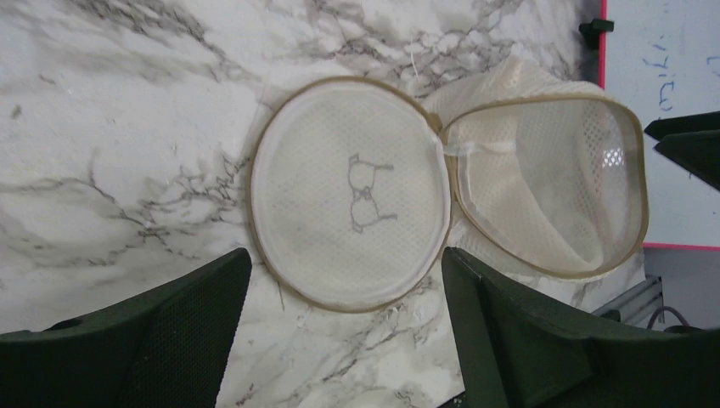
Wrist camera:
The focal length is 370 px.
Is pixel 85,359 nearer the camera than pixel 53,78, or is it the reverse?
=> That would be pixel 85,359.
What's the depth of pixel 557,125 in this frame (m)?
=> I'd say 0.278 meters.
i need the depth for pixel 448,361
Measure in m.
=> Approximately 0.337 meters.
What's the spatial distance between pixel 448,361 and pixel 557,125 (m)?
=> It's about 0.223 meters.
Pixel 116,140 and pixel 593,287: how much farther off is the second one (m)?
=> It's 0.349 meters farther away.
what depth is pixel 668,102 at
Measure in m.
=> About 0.500 meters from the camera.
